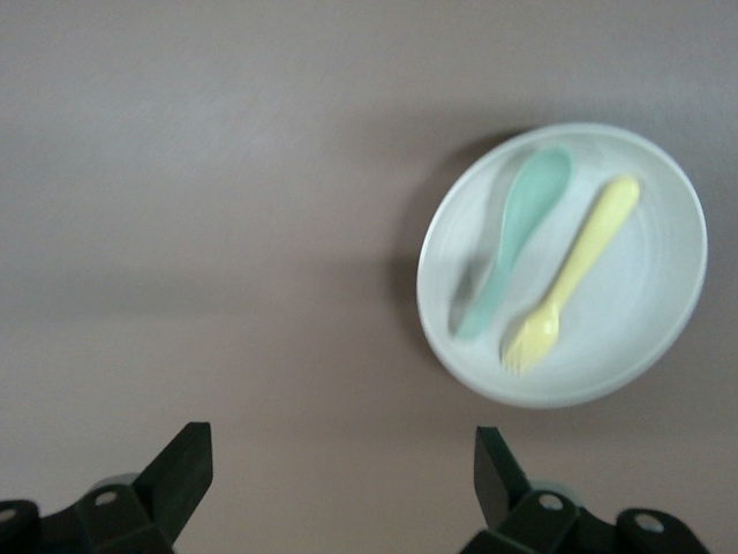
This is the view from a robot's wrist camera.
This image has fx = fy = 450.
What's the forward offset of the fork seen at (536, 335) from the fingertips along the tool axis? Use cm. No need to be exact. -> approx. 17 cm
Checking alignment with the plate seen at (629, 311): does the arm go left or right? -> right
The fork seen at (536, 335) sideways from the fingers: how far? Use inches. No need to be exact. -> right 5 in
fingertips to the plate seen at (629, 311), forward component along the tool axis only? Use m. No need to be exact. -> approx. 0.18 m
